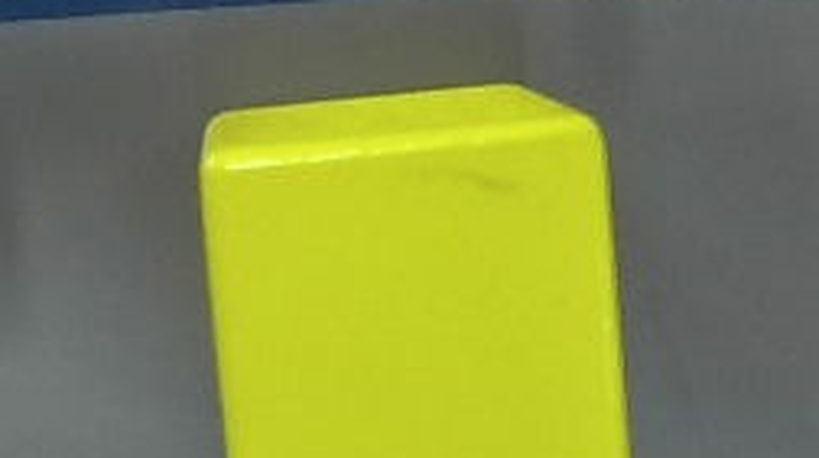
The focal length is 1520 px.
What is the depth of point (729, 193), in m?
0.238
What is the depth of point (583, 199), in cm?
18.6
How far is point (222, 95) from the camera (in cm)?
23.4
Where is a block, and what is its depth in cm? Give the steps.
Pixel: (414, 277)
Endpoints: (217, 329), (614, 289)
Size in the image = sqrt((614 - 217)^2 + (329 - 289)^2) = 399 px
True size: about 4.9 cm
Depth = focal length * true size / size in the image = 1520 * 4.9 / 399 = 18.7 cm
